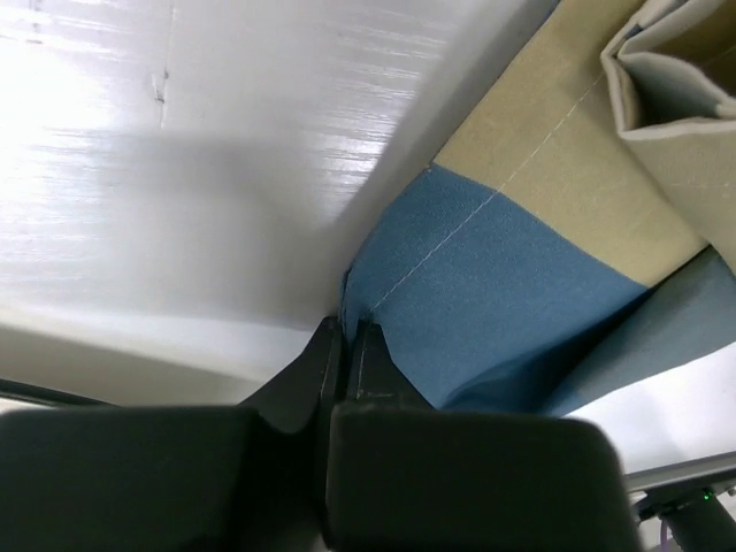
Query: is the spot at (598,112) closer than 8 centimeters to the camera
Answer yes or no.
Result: no
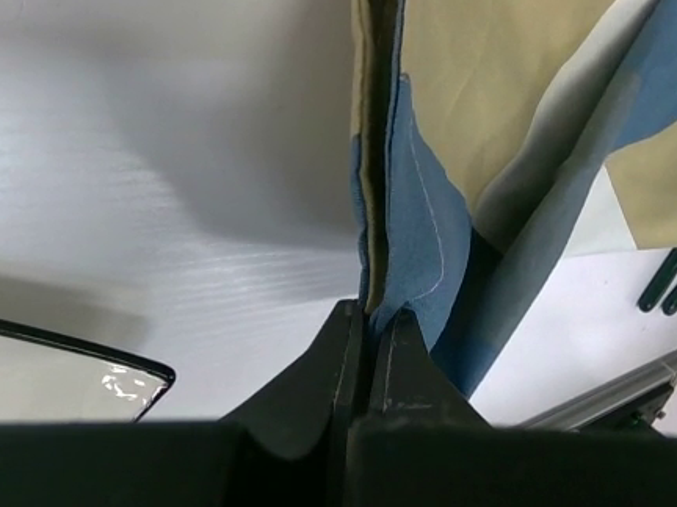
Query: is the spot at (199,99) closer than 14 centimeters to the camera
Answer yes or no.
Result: no
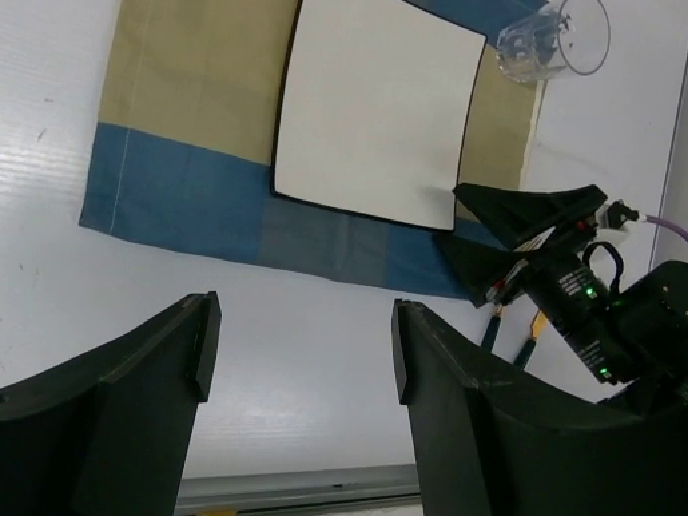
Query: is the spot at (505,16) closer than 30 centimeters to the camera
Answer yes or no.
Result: no
